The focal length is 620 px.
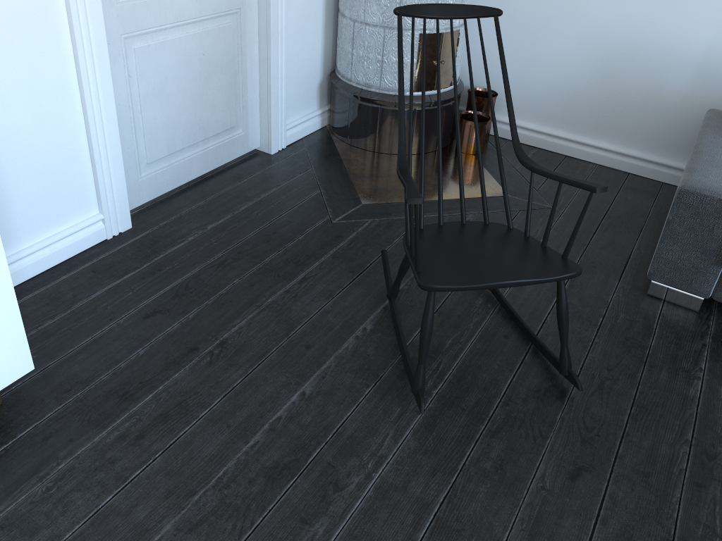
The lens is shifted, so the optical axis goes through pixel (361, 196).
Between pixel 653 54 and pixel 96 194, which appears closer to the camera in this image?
pixel 96 194

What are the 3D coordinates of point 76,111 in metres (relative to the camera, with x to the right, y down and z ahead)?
(-1.03, -0.31, 2.24)

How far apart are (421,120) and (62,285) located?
4.66 ft

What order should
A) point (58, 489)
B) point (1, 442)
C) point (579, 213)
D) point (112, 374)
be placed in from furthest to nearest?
point (579, 213) > point (112, 374) > point (1, 442) > point (58, 489)

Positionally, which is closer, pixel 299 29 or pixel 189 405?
pixel 189 405

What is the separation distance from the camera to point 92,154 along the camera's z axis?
2342 mm

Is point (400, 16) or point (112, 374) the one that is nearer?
point (112, 374)

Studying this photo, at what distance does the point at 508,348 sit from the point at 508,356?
0.04 metres

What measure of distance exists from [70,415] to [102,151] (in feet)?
3.33

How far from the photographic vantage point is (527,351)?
210 cm

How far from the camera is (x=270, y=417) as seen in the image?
70.4 inches

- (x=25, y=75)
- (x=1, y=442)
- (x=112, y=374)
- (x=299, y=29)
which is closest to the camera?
(x=1, y=442)

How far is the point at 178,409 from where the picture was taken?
70.5 inches

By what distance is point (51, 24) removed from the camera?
2.06 m

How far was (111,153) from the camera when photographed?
7.87 ft

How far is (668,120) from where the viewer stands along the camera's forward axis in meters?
3.21

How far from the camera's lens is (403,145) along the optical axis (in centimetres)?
201

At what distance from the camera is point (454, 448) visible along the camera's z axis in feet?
5.69

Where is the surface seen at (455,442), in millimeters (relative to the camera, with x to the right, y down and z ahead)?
(266, 695, 1751)

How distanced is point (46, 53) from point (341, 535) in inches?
68.5

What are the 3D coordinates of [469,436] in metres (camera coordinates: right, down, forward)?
(0.31, 0.69, 1.77)

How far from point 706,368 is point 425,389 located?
0.97 meters

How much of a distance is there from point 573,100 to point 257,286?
82.8 inches
